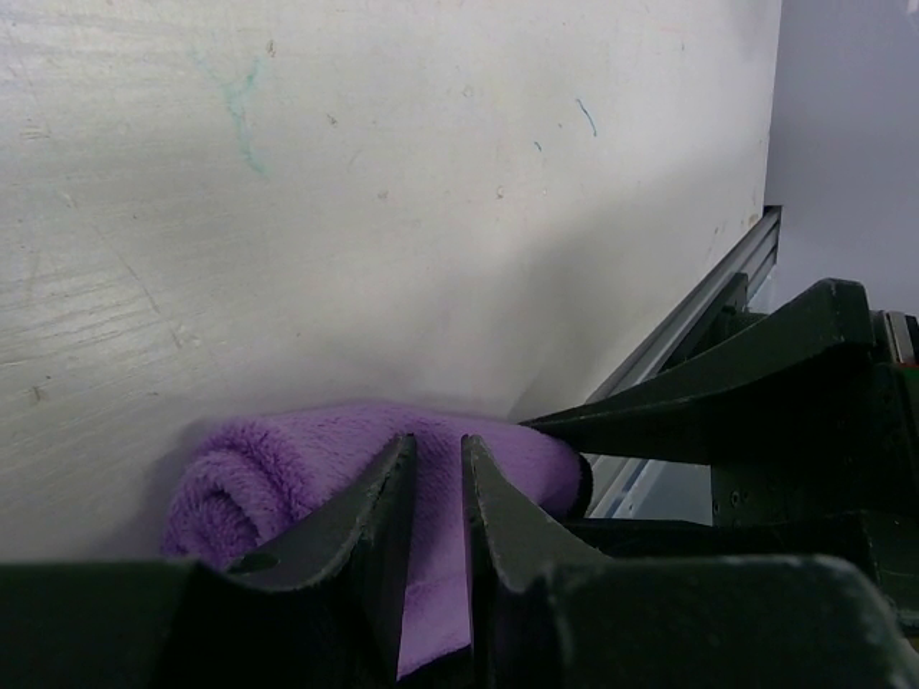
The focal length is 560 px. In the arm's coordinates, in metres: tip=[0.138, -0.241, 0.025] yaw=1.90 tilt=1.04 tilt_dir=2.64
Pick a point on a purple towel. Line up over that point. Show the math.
Purple towel: pixel (263, 472)
Going straight down, the gripper lands at: (403, 430)
Gap right in the picture ≈ -0.046 m
Gap up in the picture ≈ 0.005 m (measured in the arm's xy plane; from this camera angle, the point appears below the landing spot)
Picture right, in the arm's axes = (cos(yaw), sin(yaw)) = (cos(1.90), sin(1.90)) = (-0.323, 0.946)
Picture up, in the arm's axes = (-sin(yaw), cos(yaw)) = (-0.946, -0.323)
Move = gap right × picture right + gap up × picture up = -0.046 × (-0.323, 0.946) + 0.005 × (-0.946, -0.323) = (0.010, -0.045) m
New position = tip + move = (0.138, -0.241) + (0.010, -0.045) = (0.148, -0.286) m
Distance to move = √(0.010² + (-0.045)²) = 0.046 m
Lined up to begin with (within 0.02 m)? 0.046 ≥ 0.02, so no
